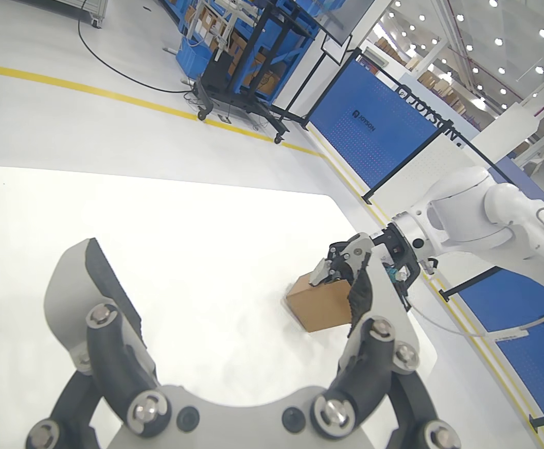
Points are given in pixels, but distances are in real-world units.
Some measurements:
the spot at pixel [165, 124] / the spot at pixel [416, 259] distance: 1.87 m
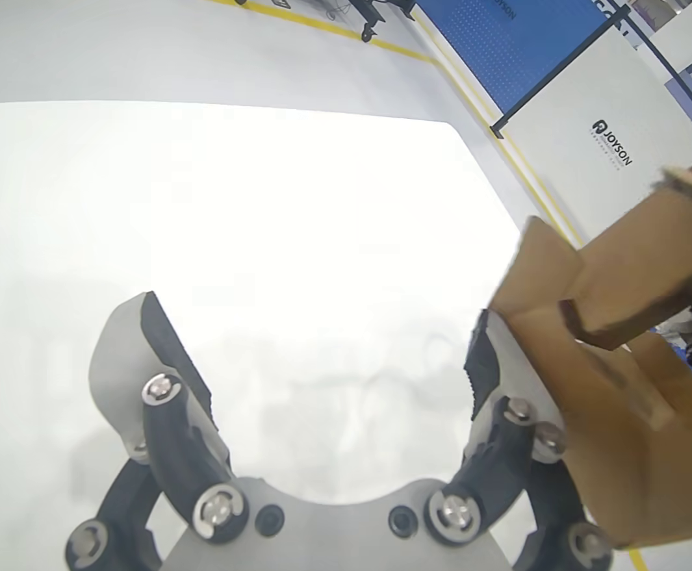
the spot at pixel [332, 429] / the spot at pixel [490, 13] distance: 3.61 m
